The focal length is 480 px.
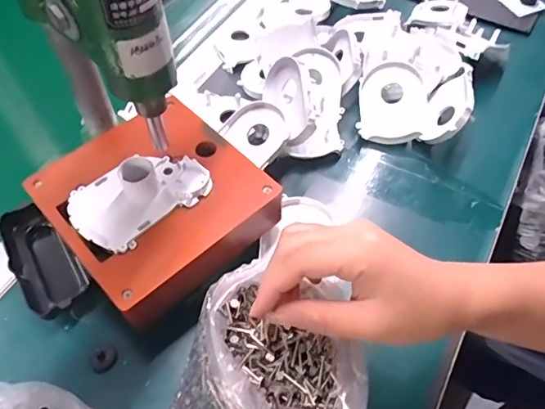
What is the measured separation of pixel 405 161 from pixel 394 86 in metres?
0.080

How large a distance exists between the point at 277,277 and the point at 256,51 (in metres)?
0.362

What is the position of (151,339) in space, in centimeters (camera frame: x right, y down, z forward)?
(-9.5, 10.7, 37.7)

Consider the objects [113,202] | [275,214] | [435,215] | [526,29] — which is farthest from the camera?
[526,29]

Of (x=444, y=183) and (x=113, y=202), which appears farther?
(x=444, y=183)

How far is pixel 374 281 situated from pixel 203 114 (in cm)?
31.6

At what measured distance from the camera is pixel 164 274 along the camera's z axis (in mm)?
346

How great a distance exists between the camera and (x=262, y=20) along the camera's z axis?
1.947ft

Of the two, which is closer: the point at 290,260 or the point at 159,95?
the point at 290,260

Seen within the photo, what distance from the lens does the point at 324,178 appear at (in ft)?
1.552

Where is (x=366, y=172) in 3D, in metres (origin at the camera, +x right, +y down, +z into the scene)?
(0.094, -0.032, 0.482)

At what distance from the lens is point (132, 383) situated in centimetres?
36.4

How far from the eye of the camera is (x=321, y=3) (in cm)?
58.6

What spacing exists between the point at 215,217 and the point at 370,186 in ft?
0.572

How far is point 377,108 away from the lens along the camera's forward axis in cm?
49.3

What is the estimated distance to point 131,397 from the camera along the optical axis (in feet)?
1.176

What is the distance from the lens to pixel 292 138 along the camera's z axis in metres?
0.454

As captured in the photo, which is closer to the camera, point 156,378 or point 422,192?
point 156,378

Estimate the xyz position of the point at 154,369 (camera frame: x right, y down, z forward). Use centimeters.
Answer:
(-9.1, 12.7, 37.0)

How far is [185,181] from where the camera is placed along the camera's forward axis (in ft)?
1.253

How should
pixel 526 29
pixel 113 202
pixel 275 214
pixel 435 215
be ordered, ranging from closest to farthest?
1. pixel 113 202
2. pixel 275 214
3. pixel 435 215
4. pixel 526 29

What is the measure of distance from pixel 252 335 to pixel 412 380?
0.472 ft

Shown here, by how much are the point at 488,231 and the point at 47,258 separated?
392mm
